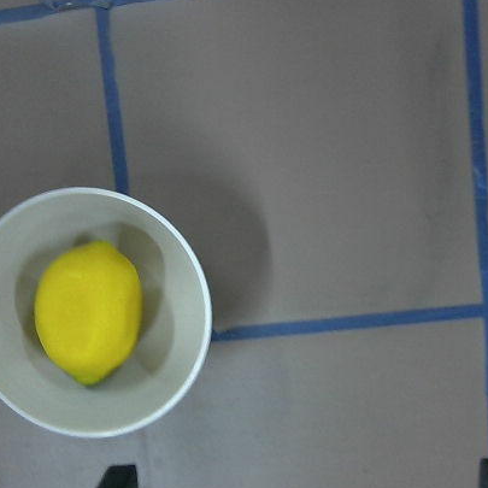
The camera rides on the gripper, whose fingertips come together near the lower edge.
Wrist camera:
To line the gripper up with the yellow lemon near (88, 290) in its own frame, it must move 3 centimetres up.
From the hand's current position, the yellow lemon near (88, 290) is to the left.
